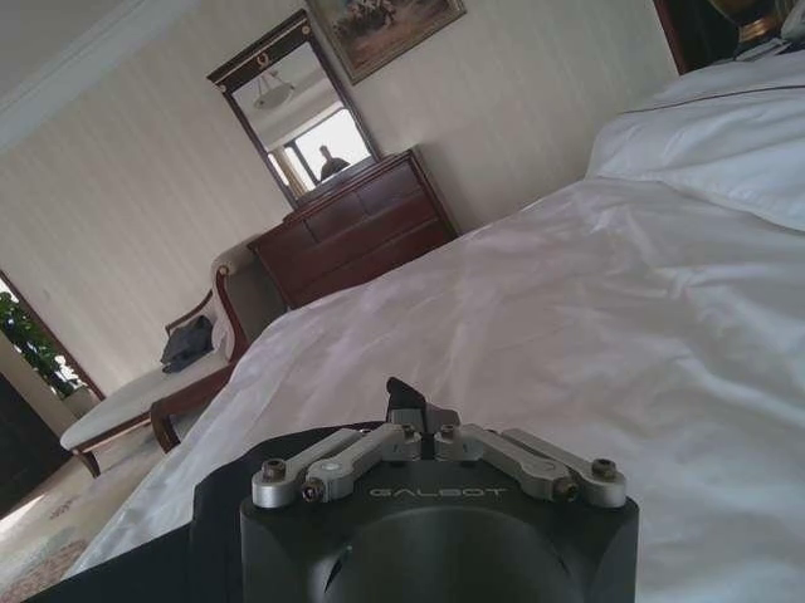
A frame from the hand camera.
> How long is the black cloth near (189, 344)? Tell me briefly.
Around 39 cm long.
> I'd like to know which is nearer the camera: the black cloth near (189, 344) or the white sheet near (619, 320). Answer in a sentence.
The white sheet sits closer.
> Find the real distance, not the image one, between the white sheet near (619, 320) and the dark dresser near (381, 219). Tell me briefly.
approx 237 cm
